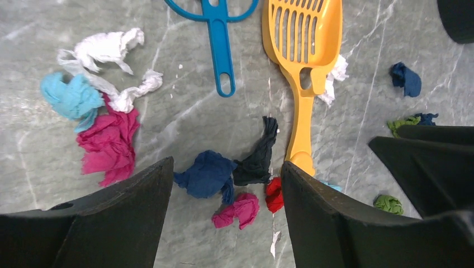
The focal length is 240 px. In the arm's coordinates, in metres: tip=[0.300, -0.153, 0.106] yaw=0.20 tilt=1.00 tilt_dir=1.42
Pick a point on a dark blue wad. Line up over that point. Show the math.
Dark blue wad: pixel (207, 173)
Spot straight below the gripper: (184, 154)
Error right in the image ≈ 0.017 m
Error up in the image ≈ -0.017 m
Image right, in the arm's axes = (cos(yaw), sin(yaw)) = (cos(0.20), sin(0.20)) = (0.980, 0.199)
Image up, in the arm's axes = (-sin(yaw), cos(yaw)) = (-0.199, 0.980)
Move = error right × image right + error up × image up = 0.017 × (0.980, 0.199) + (-0.017) × (-0.199, 0.980) = (0.020, -0.013) m
Goal = tip + move = (0.300, -0.153) + (0.020, -0.013) = (0.320, -0.166) m
Length of the move = √(0.020² + (-0.013)²) = 0.024 m
Lined up before moving (within 0.02 m)? 0.024 ≥ 0.02, so no
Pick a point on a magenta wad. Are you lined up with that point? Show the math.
Magenta wad: pixel (109, 142)
Spot straight below the gripper: (184, 154)
Error right in the image ≈ -0.065 m
Error up in the image ≈ 0.011 m
Image right, in the arm's axes = (cos(yaw), sin(yaw)) = (cos(0.20), sin(0.20)) = (0.980, 0.199)
Image up, in the arm's axes = (-sin(yaw), cos(yaw)) = (-0.199, 0.980)
Move = error right × image right + error up × image up = -0.065 × (0.980, 0.199) + 0.011 × (-0.199, 0.980) = (-0.066, -0.002) m
Goal = tip + move = (0.300, -0.153) + (-0.066, -0.002) = (0.234, -0.155) m
Length of the move = √((-0.066)² + (-0.002)²) = 0.066 m
Lined up (within 0.02 m)? 0.066 ≥ 0.02, so no
